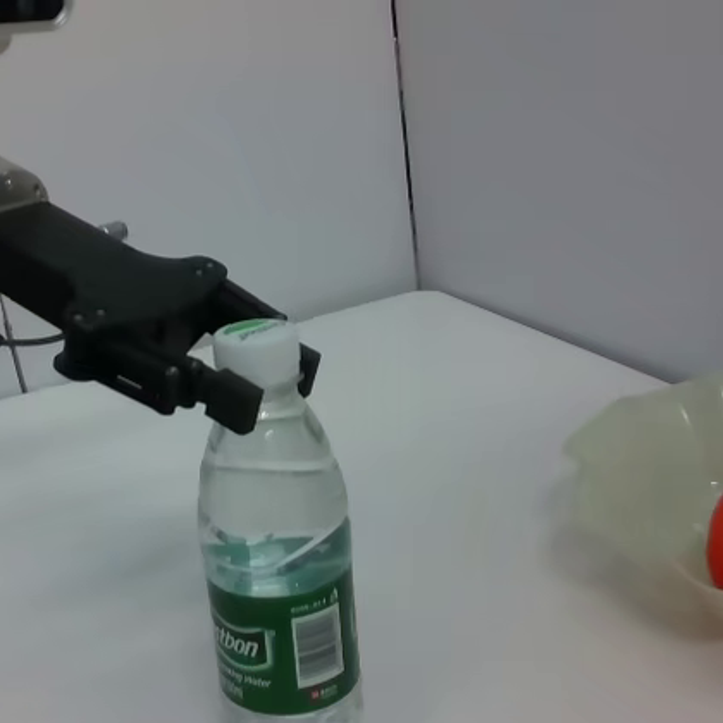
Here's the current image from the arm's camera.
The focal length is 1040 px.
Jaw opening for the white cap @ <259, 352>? 3.2 centimetres
